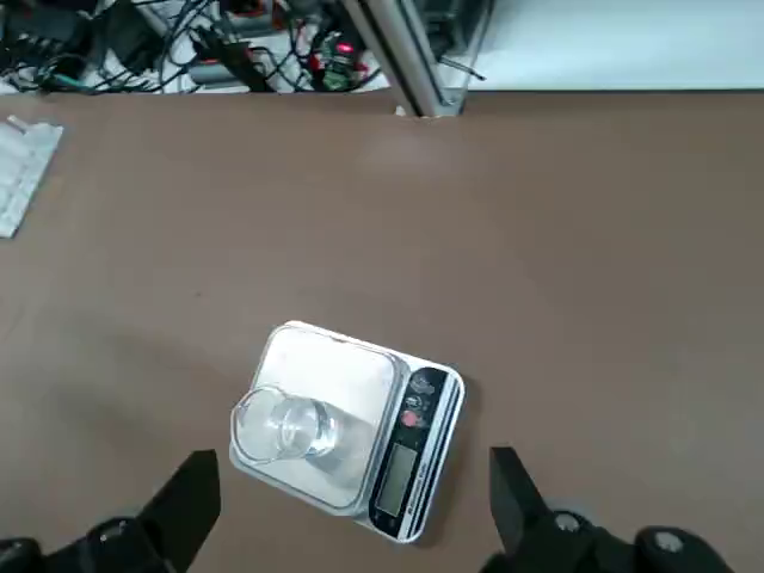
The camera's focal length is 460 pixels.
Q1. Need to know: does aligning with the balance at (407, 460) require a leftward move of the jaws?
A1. no

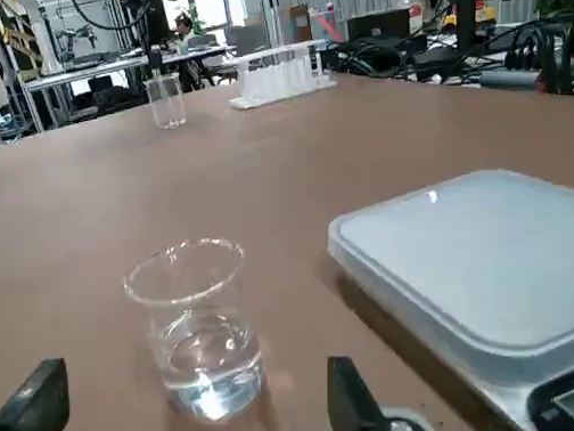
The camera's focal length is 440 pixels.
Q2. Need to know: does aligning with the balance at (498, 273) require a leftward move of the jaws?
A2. no

